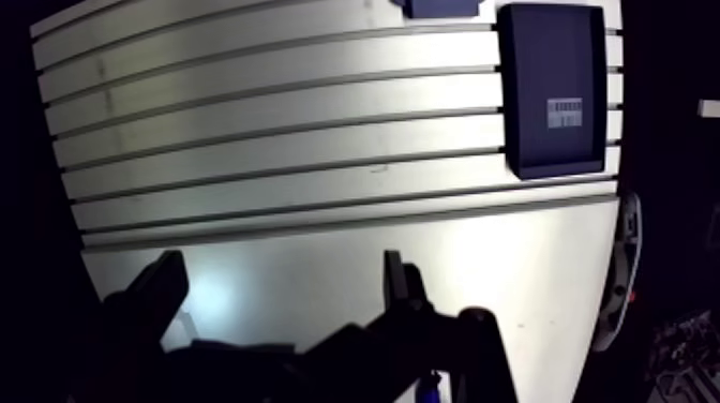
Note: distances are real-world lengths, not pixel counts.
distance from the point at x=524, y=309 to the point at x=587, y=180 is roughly 8.2 inches
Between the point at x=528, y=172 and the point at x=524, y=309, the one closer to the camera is the point at x=528, y=172.
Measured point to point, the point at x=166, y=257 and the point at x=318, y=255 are 14.7 inches apart.
